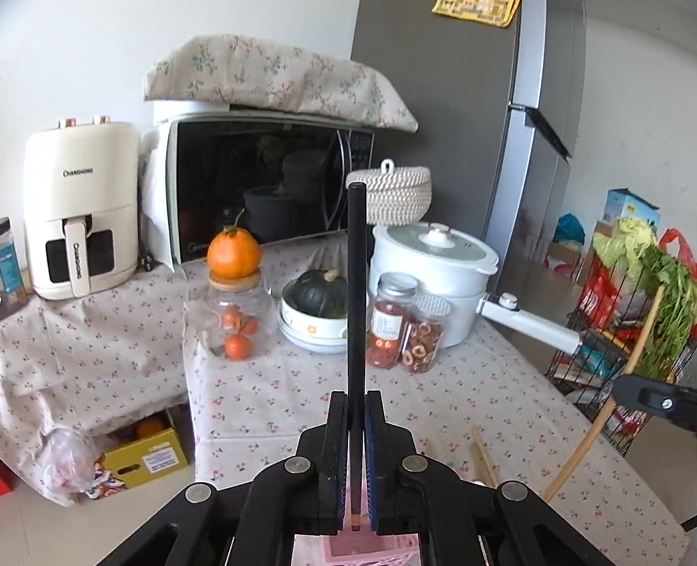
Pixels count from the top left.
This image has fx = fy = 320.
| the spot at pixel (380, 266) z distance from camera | 56.1 cm. |
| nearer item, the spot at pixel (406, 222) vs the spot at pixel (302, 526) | The spot at pixel (302, 526). |
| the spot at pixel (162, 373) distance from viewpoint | 55.4 cm. |
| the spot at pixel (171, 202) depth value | 45.8 cm. |
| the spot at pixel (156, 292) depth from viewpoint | 51.8 cm. |
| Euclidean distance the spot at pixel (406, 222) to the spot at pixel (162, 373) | 57.2 cm. |
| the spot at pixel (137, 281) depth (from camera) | 49.9 cm. |
